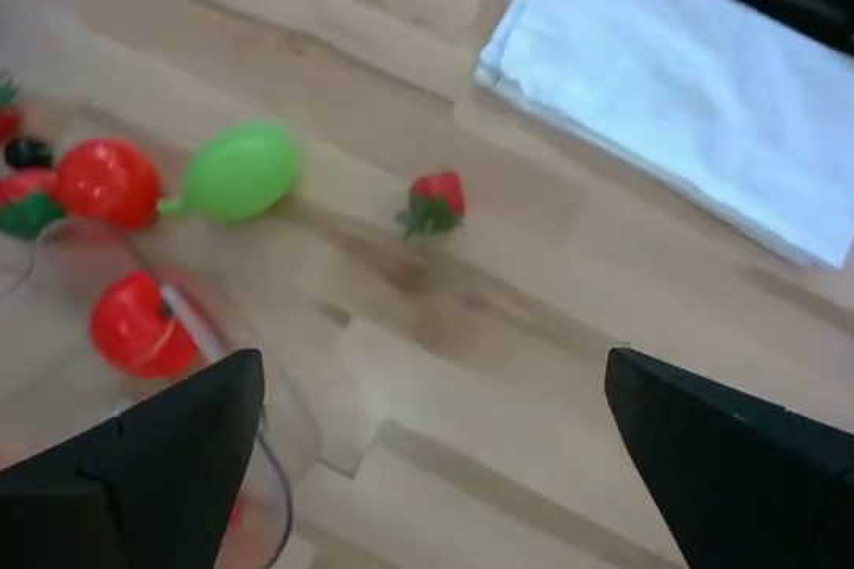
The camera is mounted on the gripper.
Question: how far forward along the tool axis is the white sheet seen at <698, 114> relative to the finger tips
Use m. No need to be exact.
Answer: 0.22 metres

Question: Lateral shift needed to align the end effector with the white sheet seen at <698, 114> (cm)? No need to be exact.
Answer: 16 centimetres right

